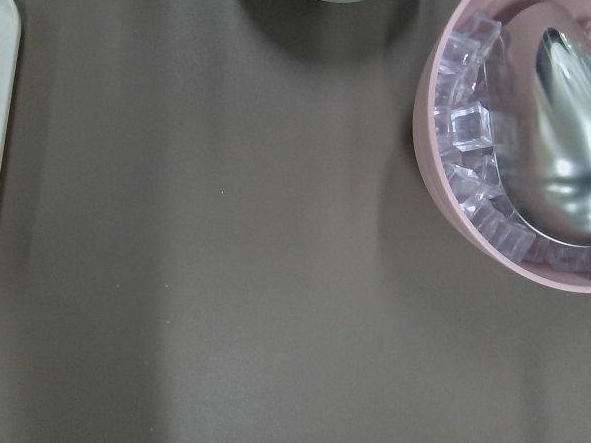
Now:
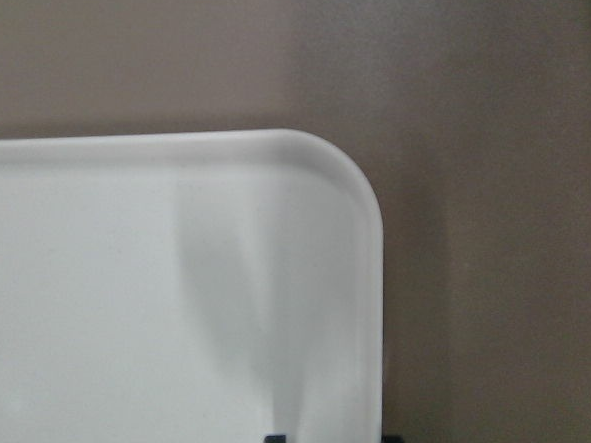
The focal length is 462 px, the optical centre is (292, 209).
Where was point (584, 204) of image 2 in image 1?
[117, 34]
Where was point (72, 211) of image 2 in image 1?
out of view
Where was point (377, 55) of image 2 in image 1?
out of view
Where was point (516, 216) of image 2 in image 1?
[87, 35]
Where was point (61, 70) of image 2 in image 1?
out of view
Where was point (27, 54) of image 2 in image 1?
out of view
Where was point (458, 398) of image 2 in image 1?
[49, 120]
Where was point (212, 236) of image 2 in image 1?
out of view
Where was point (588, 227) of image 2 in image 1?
[118, 45]
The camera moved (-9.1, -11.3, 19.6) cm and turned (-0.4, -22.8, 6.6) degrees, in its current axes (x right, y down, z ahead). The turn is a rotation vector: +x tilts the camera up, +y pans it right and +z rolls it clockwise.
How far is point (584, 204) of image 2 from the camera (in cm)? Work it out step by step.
Same point in image 1: (117, 34)
Lens distortion: small
Corrected for the turn = (117, 34) rotated by (0.4, 22.8, -6.6) degrees = (291, 53)
Shift in x = 291 - 584 = -293 px
Pixels from centre = 291 - 292 = -1 px
Depth = (focal length * move right - pixels from centre * move ahead) / shift = (462 * (-9.1) - (-1) * 19.6) / (-293) = (-4204.2 - (-19.6)) / (-293) = -4184.6 / (-293) = 14.3 cm
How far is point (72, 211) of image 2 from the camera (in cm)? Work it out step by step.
Same point in image 1: out of view, so can't triangulate
Estimated depth ~ 18.5 cm
